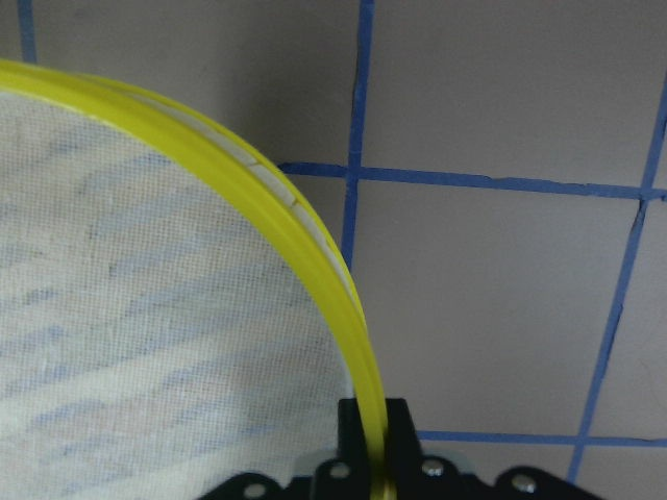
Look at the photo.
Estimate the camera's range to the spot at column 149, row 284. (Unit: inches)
7.4
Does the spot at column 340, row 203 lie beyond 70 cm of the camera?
No
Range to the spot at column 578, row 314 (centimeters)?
41.9
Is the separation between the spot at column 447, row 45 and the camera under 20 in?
Yes
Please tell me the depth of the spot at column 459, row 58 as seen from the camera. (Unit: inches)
13.9
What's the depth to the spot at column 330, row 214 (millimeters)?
385
